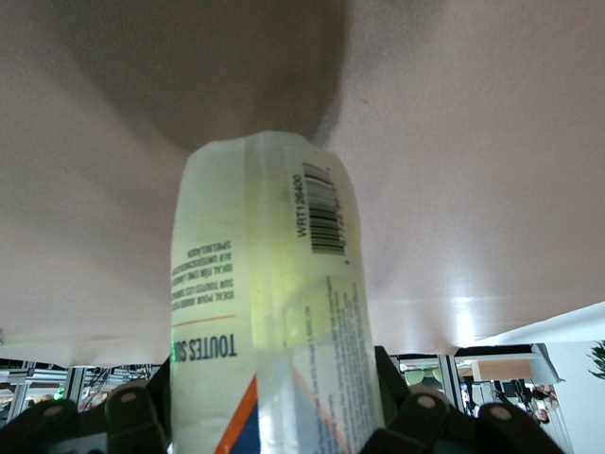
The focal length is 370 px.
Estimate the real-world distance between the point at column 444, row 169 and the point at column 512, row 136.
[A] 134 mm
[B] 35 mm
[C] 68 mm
B
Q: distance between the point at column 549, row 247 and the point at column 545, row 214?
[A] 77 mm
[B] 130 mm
A
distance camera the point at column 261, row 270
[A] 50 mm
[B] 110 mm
B
